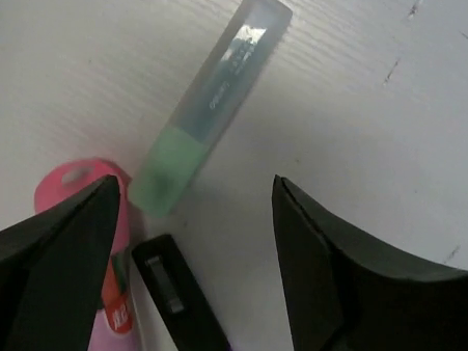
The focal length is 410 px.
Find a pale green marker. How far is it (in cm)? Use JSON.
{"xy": [210, 119], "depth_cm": 19.0}
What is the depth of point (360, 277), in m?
0.066
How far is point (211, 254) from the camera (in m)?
0.220
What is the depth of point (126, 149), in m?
0.210
